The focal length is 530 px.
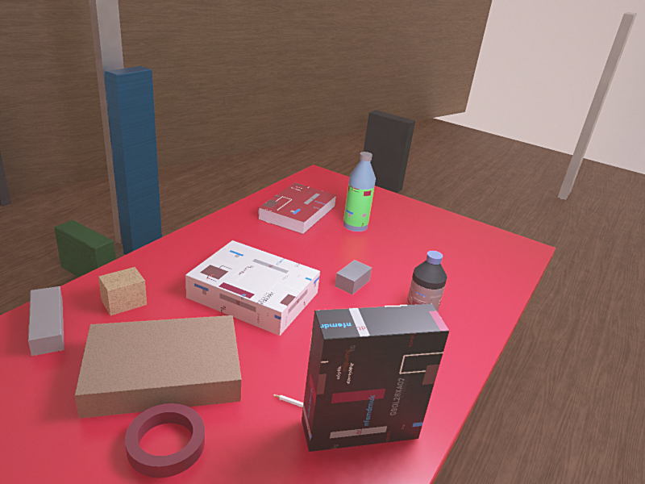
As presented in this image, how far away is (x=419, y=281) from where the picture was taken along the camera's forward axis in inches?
40.26

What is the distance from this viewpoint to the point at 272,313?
0.97m

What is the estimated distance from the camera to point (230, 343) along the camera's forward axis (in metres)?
0.89

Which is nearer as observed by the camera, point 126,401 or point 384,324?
point 384,324

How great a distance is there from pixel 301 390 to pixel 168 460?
24.2 centimetres

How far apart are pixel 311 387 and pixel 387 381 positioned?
0.11 meters

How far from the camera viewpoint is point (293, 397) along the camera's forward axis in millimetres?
861

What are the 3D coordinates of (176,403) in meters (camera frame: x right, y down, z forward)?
(-0.221, 0.244, 0.795)

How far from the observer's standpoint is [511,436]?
1.92m

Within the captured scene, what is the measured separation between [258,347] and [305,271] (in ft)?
0.66

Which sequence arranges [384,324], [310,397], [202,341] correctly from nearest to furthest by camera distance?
[384,324] < [310,397] < [202,341]

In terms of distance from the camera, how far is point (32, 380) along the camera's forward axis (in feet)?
2.74

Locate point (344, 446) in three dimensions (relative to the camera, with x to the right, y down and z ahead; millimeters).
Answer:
(33, 305, 784)

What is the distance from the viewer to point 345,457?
77.1cm

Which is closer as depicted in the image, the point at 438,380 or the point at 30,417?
the point at 30,417

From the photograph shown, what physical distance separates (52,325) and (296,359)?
422 millimetres

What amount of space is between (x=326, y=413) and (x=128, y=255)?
0.65 meters

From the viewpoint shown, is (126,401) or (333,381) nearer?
(333,381)

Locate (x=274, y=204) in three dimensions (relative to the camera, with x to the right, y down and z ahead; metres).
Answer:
(-0.126, -0.098, 1.378)

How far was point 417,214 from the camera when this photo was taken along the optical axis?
58.76 inches

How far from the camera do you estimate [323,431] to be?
757 mm

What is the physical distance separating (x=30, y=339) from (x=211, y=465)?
1.250ft

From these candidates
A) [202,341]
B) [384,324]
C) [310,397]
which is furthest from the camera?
[202,341]
